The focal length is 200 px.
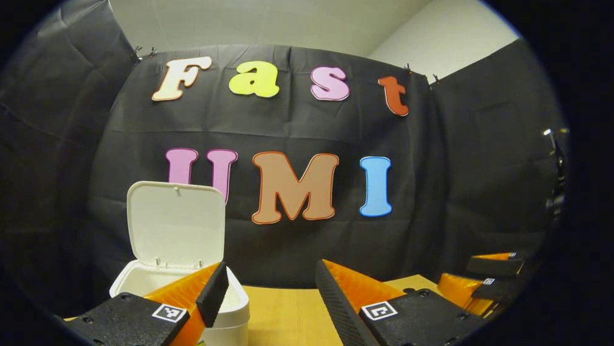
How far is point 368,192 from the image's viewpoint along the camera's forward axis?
0.754 metres

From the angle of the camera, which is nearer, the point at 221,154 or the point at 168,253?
the point at 168,253

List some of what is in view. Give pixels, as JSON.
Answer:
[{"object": "white desktop bin", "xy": [222, 341]}]

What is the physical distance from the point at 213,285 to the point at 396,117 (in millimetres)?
937

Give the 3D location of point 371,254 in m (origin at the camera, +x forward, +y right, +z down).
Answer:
(0.734, 0.287, 0.385)

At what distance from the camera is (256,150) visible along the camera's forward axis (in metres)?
0.712

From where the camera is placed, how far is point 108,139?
0.539m

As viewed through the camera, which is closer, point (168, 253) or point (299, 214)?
point (168, 253)

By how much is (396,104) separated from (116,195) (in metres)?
1.363

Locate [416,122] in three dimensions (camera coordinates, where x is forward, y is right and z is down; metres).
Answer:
(0.791, 0.524, -0.254)

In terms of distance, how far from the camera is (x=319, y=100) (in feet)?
2.608

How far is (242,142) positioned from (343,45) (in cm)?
172.8

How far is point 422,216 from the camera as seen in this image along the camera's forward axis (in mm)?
752

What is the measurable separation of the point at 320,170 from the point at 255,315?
2.041 feet

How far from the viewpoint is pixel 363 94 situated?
82.2cm

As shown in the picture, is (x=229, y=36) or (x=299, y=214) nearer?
(x=299, y=214)

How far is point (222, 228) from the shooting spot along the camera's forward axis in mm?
342

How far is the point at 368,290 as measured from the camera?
0.096 m
